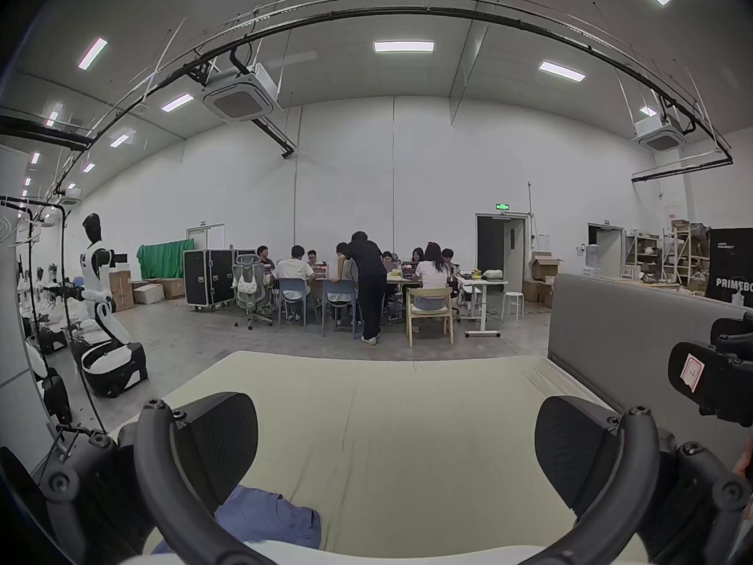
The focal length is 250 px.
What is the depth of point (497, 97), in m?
5.385
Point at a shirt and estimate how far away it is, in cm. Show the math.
Pixel: (365, 253)
Opposite edges: (353, 241), (378, 275)
Span in the image = sqrt((378 - 353)^2 + (275 - 241)^2) = 42 px
Physical span ≈ 54.3 cm
Distance = focal length * physical span / span in the image = 250 * 54.3 / 42 = 323.2 cm
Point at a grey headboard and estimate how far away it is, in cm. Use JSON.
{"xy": [614, 335], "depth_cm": 76.3}
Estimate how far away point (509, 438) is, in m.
0.683
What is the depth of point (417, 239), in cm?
600.7
